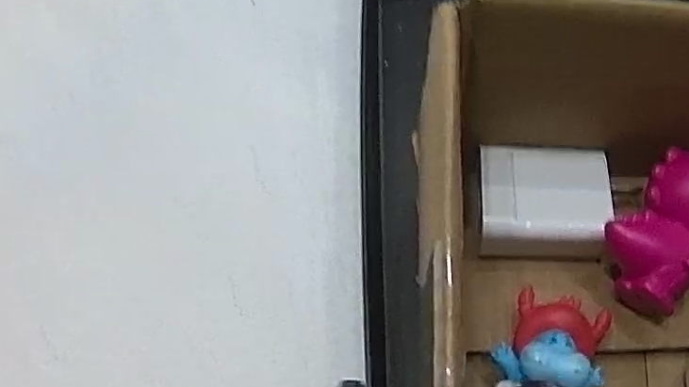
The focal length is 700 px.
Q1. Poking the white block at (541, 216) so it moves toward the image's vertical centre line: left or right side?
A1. right

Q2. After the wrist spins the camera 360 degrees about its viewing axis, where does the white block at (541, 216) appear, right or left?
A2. right

